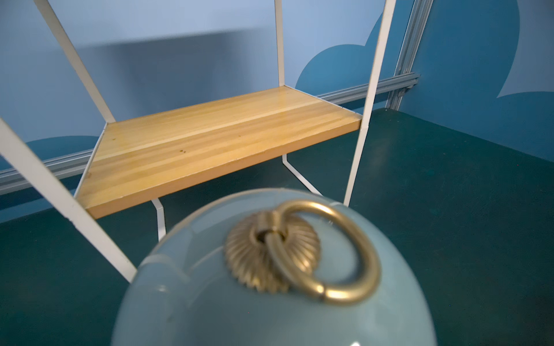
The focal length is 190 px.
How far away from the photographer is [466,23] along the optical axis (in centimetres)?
49.5

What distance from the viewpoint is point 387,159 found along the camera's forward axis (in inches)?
16.47

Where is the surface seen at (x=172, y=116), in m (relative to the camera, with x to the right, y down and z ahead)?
(-0.142, -0.095, 0.273)

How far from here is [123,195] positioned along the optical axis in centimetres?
15.1

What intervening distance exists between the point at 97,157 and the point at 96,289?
0.172 metres

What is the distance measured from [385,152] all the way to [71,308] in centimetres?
58.3

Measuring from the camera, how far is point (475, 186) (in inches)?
13.64

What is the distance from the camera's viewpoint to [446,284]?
9.24 inches

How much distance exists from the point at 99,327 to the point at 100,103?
0.870ft

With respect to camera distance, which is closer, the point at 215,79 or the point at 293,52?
the point at 215,79

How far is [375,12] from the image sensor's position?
0.534 metres

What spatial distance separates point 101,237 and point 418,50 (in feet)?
2.810

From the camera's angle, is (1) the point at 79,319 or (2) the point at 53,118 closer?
(1) the point at 79,319

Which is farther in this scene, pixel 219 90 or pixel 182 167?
pixel 219 90

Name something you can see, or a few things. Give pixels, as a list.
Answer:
- brass ring handle [348,295]

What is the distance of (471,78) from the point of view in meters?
0.512

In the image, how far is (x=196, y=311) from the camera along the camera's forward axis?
113 mm

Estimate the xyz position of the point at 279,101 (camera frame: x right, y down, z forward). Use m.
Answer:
(0.009, -0.119, 0.286)
